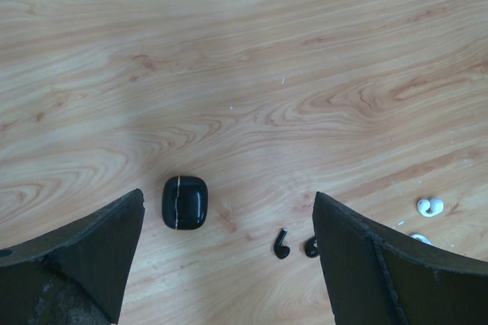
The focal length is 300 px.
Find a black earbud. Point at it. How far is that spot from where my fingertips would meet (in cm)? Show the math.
Where the fingertips would meet: at (227, 198), depth ≈ 14.9 cm
Black earbud: at (281, 250), depth ≈ 32.8 cm
Ahead = object depth − fingertip depth = 32.8 − 14.9 = 17.9 cm
Right of the fingertips ≈ 5.7 cm
Down from the fingertips ≈ 7.8 cm
Straight-line distance = √(ahead² + right² + down²) = √(17.9² + 5.7² + 7.8²) = 20.3 cm
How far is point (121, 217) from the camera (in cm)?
11.9
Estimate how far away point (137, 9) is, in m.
0.300
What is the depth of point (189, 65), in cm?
31.1
